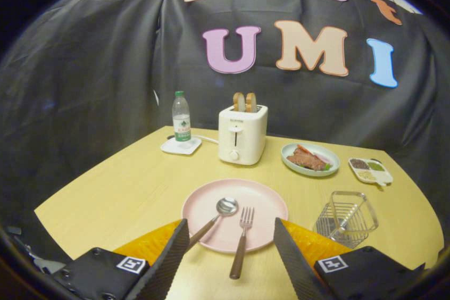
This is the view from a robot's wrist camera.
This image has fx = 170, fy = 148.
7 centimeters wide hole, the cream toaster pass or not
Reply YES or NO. NO
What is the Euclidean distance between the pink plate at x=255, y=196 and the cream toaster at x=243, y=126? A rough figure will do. 21 centimeters
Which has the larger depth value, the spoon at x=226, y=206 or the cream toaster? the cream toaster
